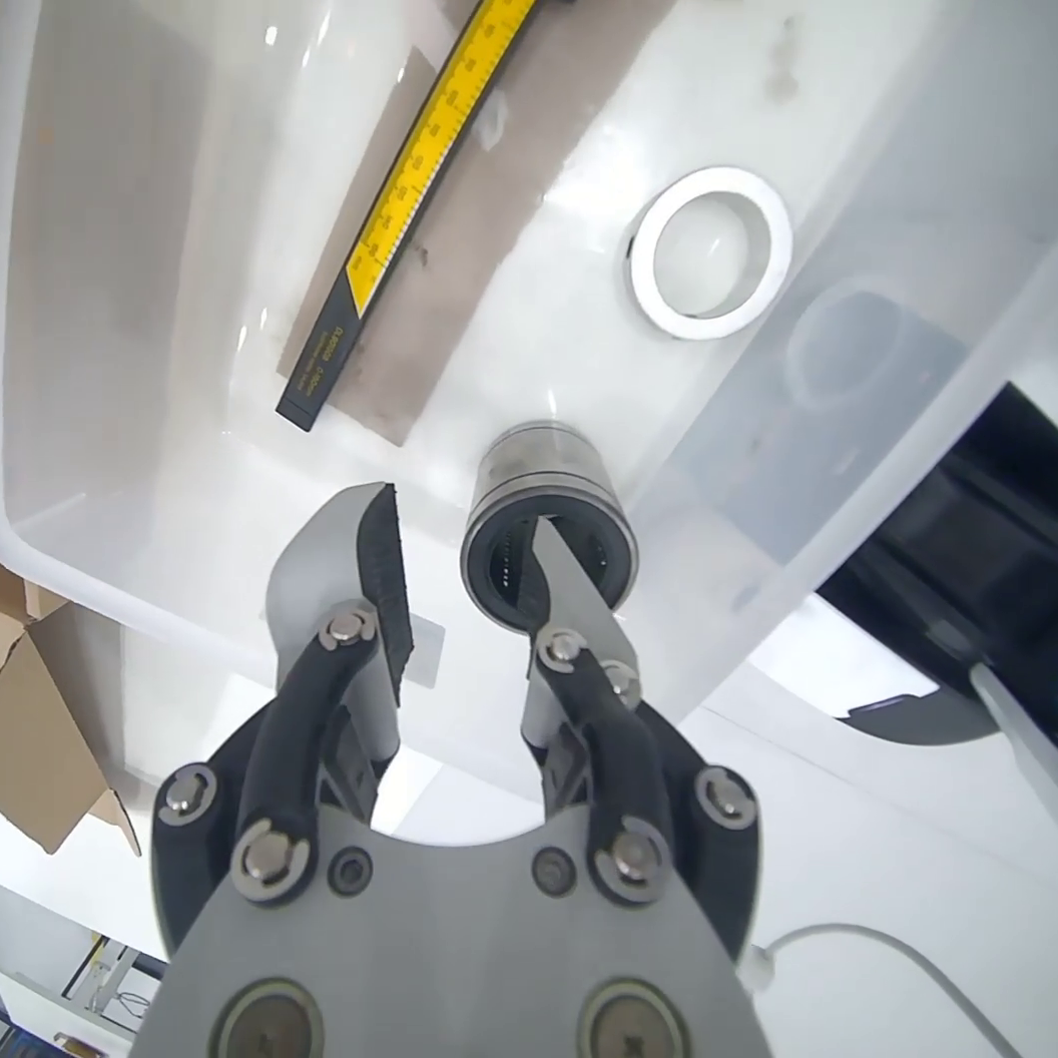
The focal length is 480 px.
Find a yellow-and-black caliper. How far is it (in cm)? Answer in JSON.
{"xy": [408, 200], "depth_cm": 15.4}
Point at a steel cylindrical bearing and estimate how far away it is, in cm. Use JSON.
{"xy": [553, 501], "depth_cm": 12.7}
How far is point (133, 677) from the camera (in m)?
0.291
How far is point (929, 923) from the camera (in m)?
1.424
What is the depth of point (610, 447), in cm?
19.2
